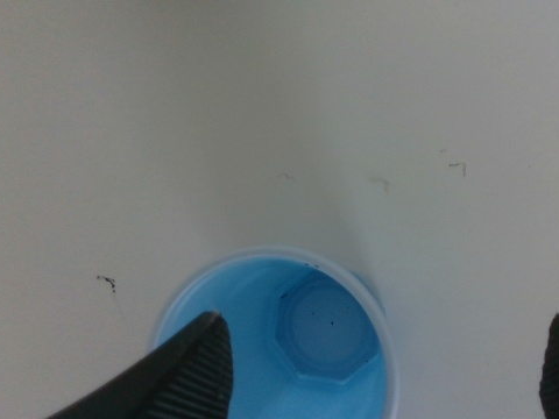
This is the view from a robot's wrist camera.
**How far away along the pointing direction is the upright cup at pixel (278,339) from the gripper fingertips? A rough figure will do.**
Approximately 10 centimeters.

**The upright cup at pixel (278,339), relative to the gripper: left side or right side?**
Left, I think.

